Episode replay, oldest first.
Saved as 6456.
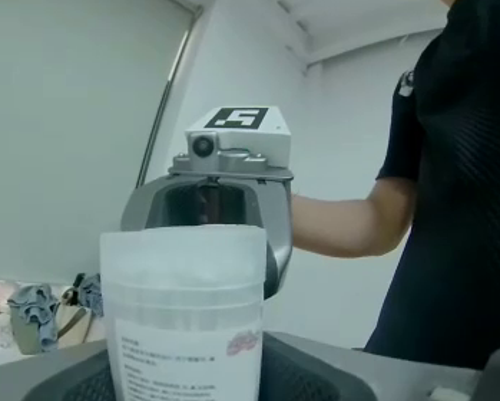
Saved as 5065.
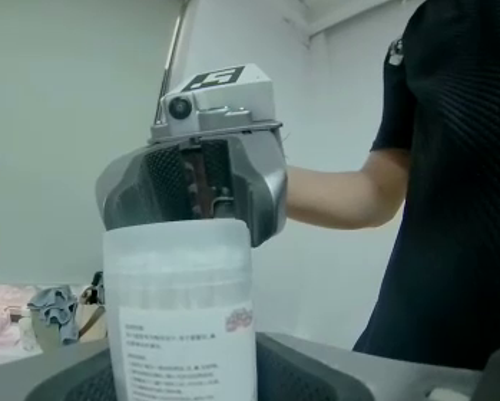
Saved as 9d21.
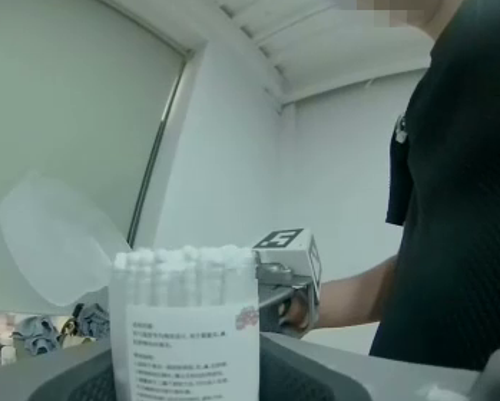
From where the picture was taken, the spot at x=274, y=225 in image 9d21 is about 191.5 cm away.
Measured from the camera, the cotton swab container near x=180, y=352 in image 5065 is 5.7 cm away.
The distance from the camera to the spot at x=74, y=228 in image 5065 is 86.9 cm.
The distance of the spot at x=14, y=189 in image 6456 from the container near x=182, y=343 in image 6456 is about 124.2 cm.
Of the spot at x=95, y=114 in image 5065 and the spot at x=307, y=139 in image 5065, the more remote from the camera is the spot at x=307, y=139 in image 5065.
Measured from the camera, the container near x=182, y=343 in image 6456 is 5.4 cm away.
